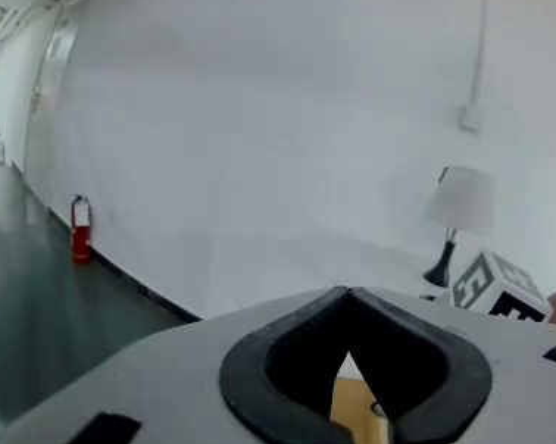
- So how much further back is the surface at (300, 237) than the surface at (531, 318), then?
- around 81.5 centimeters
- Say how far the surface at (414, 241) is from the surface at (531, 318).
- around 73.2 centimeters
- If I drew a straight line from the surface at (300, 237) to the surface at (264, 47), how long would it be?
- around 83.1 centimeters
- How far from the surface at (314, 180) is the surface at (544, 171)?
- around 99.7 centimeters
